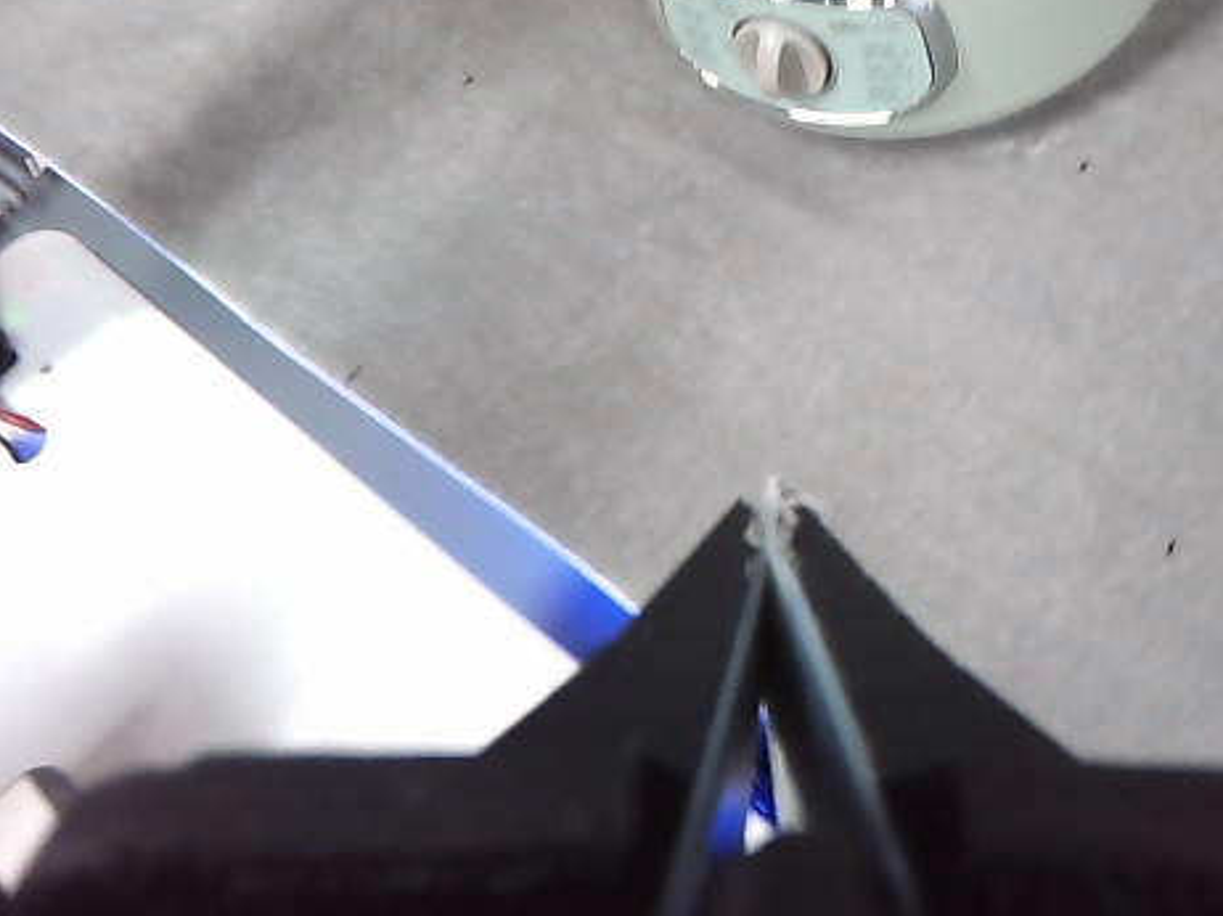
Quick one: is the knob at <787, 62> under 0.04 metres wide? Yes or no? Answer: Yes.
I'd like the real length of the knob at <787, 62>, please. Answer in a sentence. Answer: The actual length of the knob at <787, 62> is close to 0.039 metres.
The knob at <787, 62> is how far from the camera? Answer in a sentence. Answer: The distance between the lens and the knob at <787, 62> is 0.439 metres.
